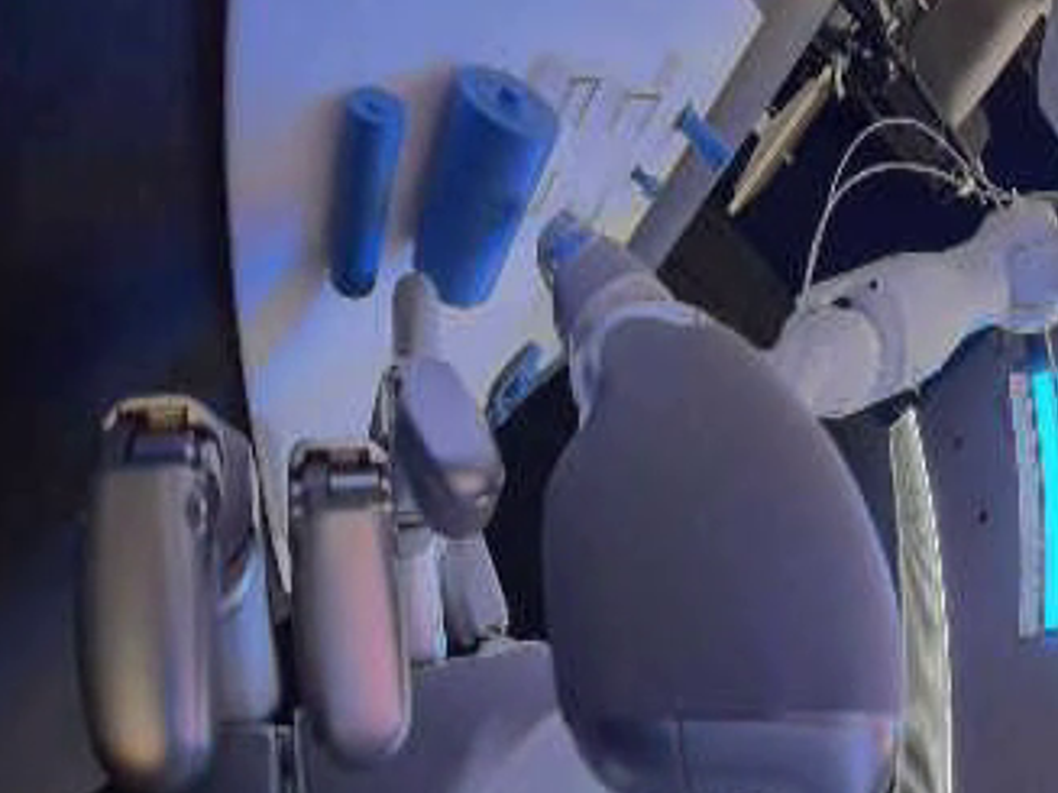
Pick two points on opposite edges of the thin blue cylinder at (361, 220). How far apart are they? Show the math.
True size ~ 4.9 cm
Edges: (354, 299), (374, 90)
Size in the image = sqrt((374 - 354)**2 + (299 - 90)**2) = 210 px
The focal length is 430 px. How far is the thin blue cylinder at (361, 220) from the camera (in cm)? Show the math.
Distance from the camera = focal length * true size / size in the image = 430 * 4.9 / 210 = 10.0 cm
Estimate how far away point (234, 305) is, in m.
0.108
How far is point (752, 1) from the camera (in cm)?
23.5
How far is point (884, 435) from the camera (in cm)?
249.5
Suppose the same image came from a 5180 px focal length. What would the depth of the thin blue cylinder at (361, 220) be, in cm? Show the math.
Distance from the camera = focal length * true size / size in the image = 5180 * 4.9 / 210 = 120.9 cm
